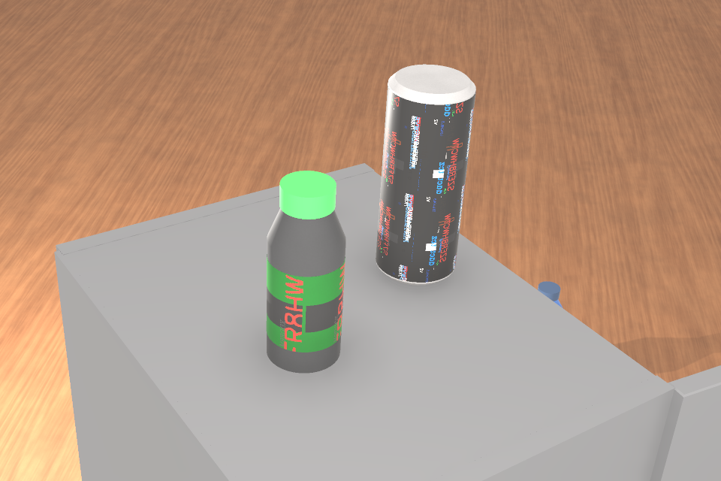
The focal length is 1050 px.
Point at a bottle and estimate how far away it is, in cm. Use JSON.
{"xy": [305, 275], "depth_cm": 56.0}
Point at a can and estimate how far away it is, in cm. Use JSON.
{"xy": [423, 172], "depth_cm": 63.0}
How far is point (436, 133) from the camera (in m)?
0.62
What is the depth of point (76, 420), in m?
0.76
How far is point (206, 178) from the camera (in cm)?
194.9
